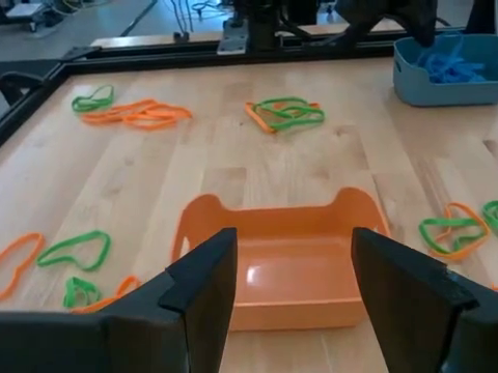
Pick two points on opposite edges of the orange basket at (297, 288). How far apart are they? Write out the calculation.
Physical size ≈ 9.9 cm
Edge pixels: (278, 209), (284, 329)
Size in the image = √((284 - 278)² + (329 - 209)²) = 120 px
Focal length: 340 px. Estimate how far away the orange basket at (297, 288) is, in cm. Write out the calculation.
Depth = focal length × physical size / size in the image = 340 × 9.9 / 120 = 28.1 cm
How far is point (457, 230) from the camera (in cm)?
30.4
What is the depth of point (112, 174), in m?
0.400
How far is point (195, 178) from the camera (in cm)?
38.5
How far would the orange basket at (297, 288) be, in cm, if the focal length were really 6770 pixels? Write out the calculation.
Depth = focal length × physical size / size in the image = 6770 × 9.9 / 120 = 558.5 cm
